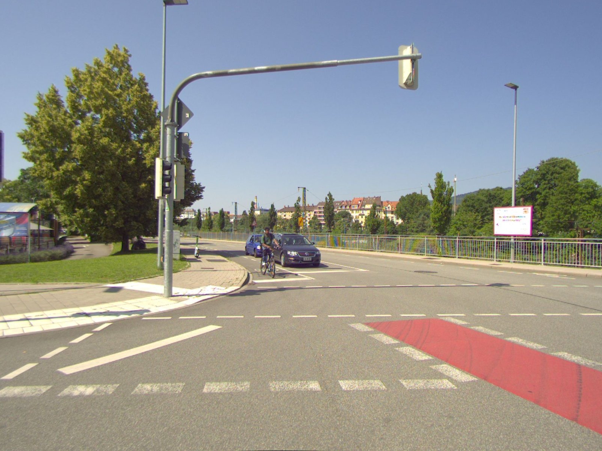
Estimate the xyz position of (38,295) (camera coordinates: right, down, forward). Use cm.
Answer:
(-548, 141, 749)

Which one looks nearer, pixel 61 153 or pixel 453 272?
pixel 453 272

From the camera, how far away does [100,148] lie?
19.5 meters

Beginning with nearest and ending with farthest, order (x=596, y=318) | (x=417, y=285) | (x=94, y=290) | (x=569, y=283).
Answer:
1. (x=596, y=318)
2. (x=94, y=290)
3. (x=417, y=285)
4. (x=569, y=283)

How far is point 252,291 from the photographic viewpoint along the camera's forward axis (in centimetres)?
941

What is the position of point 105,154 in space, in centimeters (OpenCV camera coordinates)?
(-1053, -368, 1958)

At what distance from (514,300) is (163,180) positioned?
27.3 feet

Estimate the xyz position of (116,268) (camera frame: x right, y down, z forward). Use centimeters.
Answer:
(-573, 130, 1122)

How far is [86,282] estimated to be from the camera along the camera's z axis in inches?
356

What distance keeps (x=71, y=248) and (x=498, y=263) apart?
32146 millimetres

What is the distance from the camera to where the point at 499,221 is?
2095 centimetres

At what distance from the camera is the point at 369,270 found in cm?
1421

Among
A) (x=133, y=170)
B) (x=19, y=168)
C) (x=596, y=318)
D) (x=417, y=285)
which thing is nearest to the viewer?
(x=596, y=318)

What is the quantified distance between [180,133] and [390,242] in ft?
71.8

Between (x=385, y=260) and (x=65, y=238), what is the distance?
28.4m

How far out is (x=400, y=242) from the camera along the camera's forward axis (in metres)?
27.3

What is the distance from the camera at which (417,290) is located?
9.62m

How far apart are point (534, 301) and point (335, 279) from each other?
542 cm

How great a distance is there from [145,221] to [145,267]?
1148 centimetres

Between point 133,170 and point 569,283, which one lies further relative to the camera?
point 133,170

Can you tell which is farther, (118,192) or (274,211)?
(274,211)

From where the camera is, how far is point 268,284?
10.5 metres

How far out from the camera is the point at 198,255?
19.0 metres
